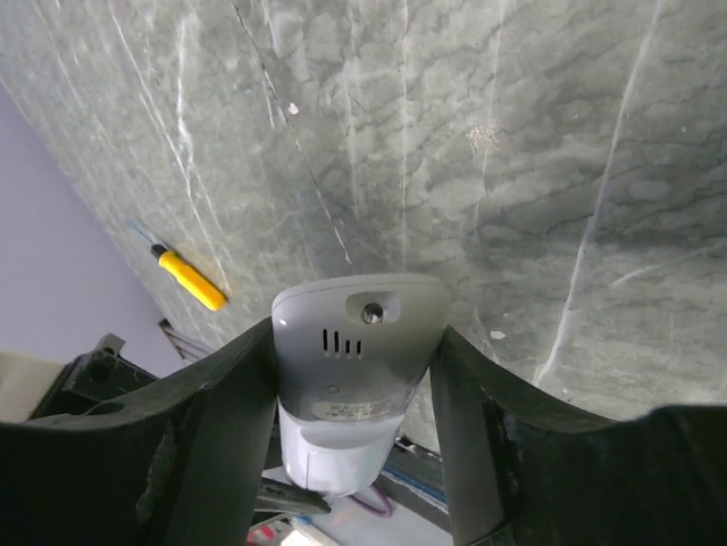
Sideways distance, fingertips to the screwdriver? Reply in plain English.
Maybe 18.1 centimeters left.
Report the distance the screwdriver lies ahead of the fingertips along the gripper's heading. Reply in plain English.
19.6 centimeters more.
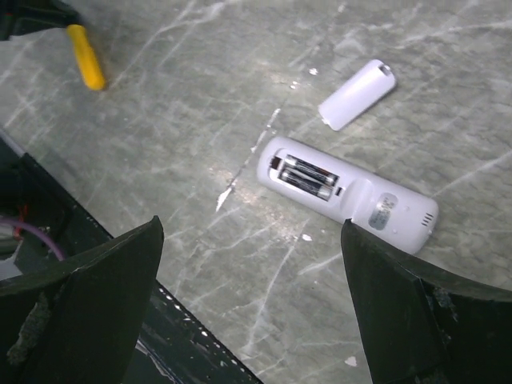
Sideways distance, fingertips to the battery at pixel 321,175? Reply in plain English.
Maybe 5.1 centimeters right.
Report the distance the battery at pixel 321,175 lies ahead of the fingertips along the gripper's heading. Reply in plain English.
8.6 centimeters more.
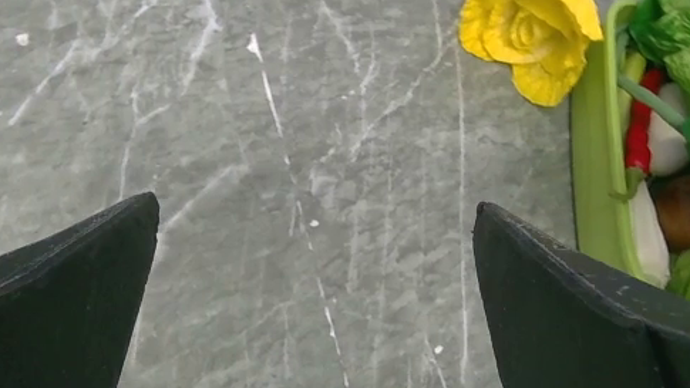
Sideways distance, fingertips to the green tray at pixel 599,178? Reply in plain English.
Maybe 24.6 centimeters right.
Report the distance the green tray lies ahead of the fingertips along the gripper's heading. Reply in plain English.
22.5 centimeters more.
